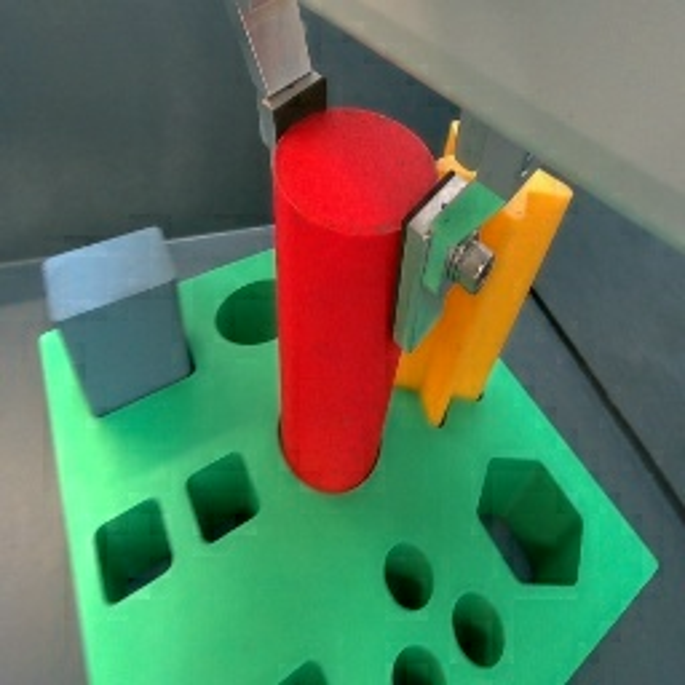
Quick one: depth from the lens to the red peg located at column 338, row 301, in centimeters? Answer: roughly 12.5 cm
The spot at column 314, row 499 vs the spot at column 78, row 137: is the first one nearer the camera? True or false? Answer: true
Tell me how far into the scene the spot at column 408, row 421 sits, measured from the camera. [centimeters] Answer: roughly 22.0 cm
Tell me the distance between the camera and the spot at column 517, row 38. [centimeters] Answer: roughly 6.7 cm
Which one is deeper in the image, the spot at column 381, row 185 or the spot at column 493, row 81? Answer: the spot at column 381, row 185
